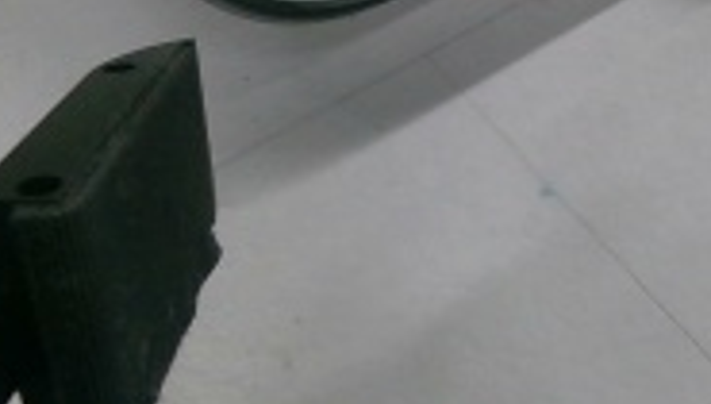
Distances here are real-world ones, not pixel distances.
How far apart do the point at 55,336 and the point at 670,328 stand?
0.108 meters

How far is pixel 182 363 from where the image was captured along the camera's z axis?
0.148m

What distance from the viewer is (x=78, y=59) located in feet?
0.610

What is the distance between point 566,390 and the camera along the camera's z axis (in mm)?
141

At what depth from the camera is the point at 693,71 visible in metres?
0.176

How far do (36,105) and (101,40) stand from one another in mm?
21

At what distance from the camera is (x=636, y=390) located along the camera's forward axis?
14.1 centimetres

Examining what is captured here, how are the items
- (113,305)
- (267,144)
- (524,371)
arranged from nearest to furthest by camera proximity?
1. (113,305)
2. (524,371)
3. (267,144)

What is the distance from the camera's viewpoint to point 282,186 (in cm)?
16.6

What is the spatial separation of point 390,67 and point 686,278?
7.5cm

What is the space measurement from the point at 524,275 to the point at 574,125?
0.121ft

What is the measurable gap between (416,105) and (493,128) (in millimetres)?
17

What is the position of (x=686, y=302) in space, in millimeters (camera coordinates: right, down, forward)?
(61, 18, 148)

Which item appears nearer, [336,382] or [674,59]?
[336,382]

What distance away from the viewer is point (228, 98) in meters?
0.178

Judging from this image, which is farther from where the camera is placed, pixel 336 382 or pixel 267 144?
pixel 267 144

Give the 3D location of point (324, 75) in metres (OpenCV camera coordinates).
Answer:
(-0.006, -0.027, 0.180)

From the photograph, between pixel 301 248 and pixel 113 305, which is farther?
pixel 301 248

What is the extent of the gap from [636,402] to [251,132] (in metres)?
0.091

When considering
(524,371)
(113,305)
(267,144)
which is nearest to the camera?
(113,305)

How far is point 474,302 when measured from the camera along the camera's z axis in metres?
0.151

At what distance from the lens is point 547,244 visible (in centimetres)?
15.6

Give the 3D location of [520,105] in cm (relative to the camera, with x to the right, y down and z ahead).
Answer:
(3.5, -2.0, 17.3)
